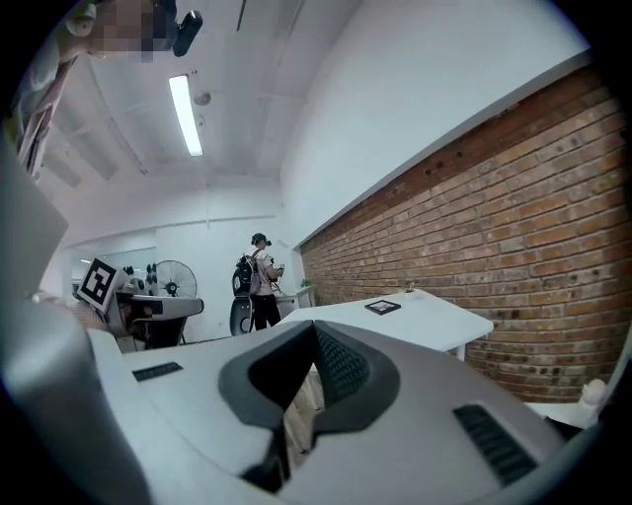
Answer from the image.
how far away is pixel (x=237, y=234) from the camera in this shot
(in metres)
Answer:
2.44 meters
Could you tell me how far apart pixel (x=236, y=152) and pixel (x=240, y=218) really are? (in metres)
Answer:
1.21 meters
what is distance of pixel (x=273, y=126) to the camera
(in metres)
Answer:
1.79 meters
